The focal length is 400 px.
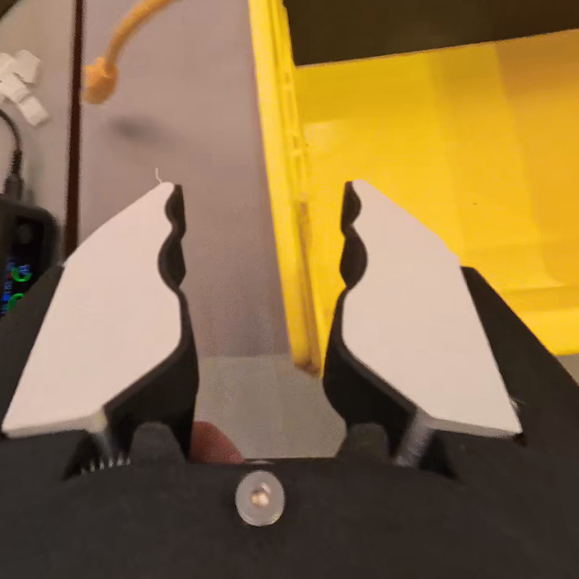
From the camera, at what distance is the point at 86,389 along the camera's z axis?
67 millimetres

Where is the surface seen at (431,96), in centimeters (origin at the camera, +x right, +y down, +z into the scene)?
(7.3, -10.3, 20.0)

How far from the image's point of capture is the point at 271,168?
10.5 centimetres

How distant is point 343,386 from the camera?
3.04 inches

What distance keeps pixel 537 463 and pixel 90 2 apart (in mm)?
287

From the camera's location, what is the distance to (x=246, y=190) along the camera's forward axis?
20.8 cm

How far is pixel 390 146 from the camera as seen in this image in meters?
0.201

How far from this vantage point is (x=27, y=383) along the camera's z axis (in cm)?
6.7

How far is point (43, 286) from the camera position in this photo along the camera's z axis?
0.083m

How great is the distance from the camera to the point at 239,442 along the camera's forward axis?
0.686 feet

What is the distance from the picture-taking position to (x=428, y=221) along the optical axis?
202 millimetres

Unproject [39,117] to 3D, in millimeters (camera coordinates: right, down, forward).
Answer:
(-150, -104, 216)

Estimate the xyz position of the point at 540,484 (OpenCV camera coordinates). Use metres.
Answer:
(0.033, 0.024, 0.062)
